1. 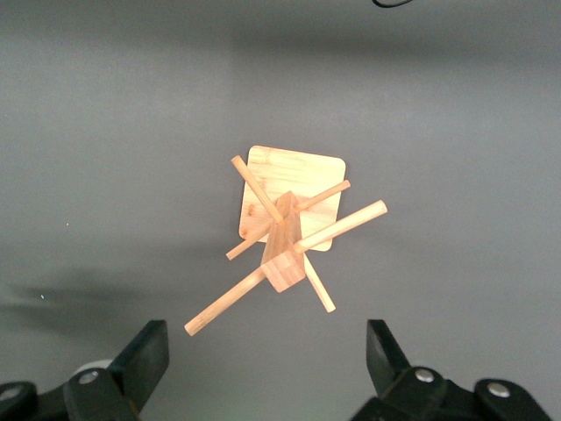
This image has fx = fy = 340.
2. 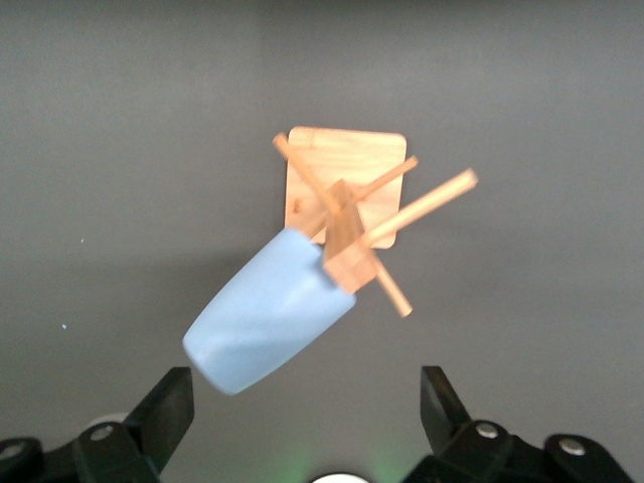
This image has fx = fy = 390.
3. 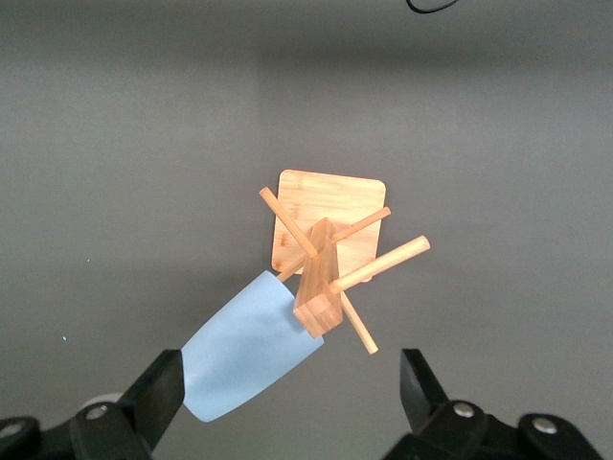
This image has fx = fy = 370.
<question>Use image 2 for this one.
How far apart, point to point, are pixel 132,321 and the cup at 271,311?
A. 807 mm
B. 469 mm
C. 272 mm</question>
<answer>B. 469 mm</answer>
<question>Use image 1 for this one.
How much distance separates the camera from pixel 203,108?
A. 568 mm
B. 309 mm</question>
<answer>A. 568 mm</answer>
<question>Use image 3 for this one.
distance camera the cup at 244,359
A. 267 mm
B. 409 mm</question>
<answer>A. 267 mm</answer>
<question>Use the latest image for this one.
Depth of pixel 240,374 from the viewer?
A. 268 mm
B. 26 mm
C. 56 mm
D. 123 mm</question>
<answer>A. 268 mm</answer>
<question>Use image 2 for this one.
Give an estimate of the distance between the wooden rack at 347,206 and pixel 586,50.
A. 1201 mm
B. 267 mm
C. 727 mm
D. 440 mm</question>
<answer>D. 440 mm</answer>
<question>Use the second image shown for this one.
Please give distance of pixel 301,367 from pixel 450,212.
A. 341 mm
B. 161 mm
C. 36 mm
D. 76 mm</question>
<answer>A. 341 mm</answer>
